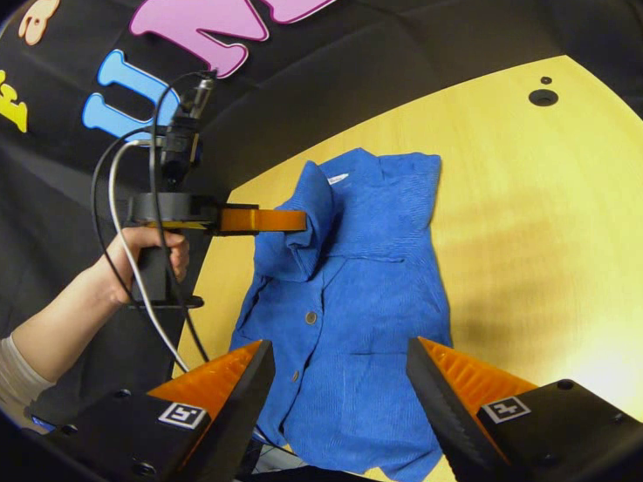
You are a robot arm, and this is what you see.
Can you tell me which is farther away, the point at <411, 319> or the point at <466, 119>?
the point at <466, 119>

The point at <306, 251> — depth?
approx. 41.9 cm

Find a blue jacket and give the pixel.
<352, 317>

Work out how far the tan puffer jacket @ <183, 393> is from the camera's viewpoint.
tan puffer jacket not found

